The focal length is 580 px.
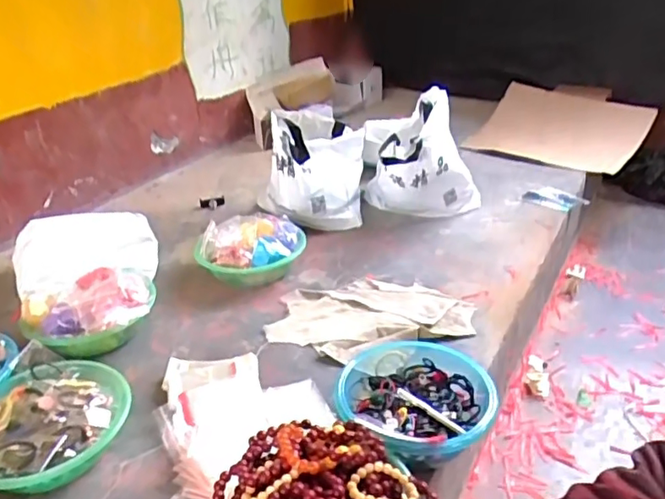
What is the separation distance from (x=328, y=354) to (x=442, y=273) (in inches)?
13.98

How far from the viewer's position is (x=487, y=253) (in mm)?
1322

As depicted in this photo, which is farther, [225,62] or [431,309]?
[225,62]

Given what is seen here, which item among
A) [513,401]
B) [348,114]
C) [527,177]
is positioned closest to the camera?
[513,401]

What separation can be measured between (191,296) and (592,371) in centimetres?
87.3

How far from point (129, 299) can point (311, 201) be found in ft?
1.82

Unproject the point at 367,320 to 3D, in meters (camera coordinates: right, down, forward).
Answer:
(0.066, 0.137, 1.114)

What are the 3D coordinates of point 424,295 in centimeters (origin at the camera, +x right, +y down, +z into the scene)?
(18.4, 9.2, 117.0)

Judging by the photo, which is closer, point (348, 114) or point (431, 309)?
point (431, 309)

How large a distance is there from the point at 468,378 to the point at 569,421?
1.152 feet

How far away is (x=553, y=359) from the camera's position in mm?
1284

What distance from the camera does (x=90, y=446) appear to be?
31.45 inches

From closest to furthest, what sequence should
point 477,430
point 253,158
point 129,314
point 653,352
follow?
1. point 477,430
2. point 129,314
3. point 653,352
4. point 253,158

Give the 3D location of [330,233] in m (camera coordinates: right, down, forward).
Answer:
(-0.005, -0.041, 1.435)

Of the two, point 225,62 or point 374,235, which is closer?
point 374,235

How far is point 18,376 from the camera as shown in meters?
0.91

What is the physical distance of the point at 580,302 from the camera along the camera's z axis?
1484 millimetres

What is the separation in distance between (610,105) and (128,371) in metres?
1.80

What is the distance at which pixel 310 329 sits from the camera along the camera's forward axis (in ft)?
3.58

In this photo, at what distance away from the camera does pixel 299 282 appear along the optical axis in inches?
50.00

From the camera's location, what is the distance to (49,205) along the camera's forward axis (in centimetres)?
156.6

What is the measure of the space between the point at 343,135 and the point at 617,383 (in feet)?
2.92

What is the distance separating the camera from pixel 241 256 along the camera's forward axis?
121.3cm
